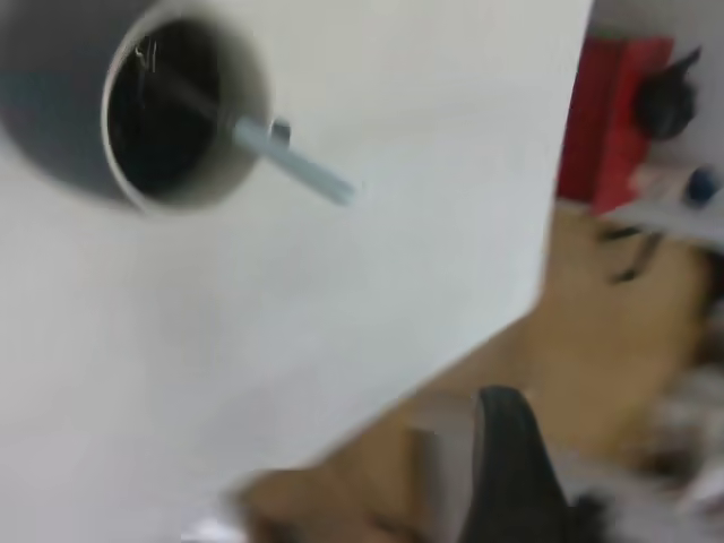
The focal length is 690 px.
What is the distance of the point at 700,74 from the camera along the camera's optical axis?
152.9 cm

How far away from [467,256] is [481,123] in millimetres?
126

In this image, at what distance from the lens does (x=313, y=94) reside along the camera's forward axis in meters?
0.44

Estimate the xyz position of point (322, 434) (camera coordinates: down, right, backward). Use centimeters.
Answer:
(12.3, -3.7, -55.1)

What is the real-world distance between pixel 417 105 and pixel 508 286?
0.28 m

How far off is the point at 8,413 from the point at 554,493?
1.069ft

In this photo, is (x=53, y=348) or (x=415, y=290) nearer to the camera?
(x=53, y=348)

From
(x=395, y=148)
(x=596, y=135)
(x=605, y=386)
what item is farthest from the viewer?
(x=605, y=386)

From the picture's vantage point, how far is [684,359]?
3.94 meters

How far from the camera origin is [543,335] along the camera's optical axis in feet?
7.95

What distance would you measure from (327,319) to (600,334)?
252.5cm

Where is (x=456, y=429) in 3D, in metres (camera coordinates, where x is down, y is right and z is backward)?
(0.405, 0.235, -1.879)

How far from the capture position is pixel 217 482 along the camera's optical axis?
47.1cm

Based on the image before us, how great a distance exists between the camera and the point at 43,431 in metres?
0.36

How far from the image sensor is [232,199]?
1.365ft

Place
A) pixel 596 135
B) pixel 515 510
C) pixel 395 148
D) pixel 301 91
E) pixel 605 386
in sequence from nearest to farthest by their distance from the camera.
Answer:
pixel 515 510 < pixel 301 91 < pixel 395 148 < pixel 596 135 < pixel 605 386

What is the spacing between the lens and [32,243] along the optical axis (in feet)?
1.07

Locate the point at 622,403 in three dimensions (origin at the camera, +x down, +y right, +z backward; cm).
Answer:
(57.8, 118.2, -326.4)

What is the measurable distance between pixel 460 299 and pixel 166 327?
34.3cm

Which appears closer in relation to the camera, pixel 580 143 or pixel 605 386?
pixel 580 143

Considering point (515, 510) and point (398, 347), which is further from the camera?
point (398, 347)

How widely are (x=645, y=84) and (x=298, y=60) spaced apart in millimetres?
1294

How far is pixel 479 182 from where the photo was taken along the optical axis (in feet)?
2.11
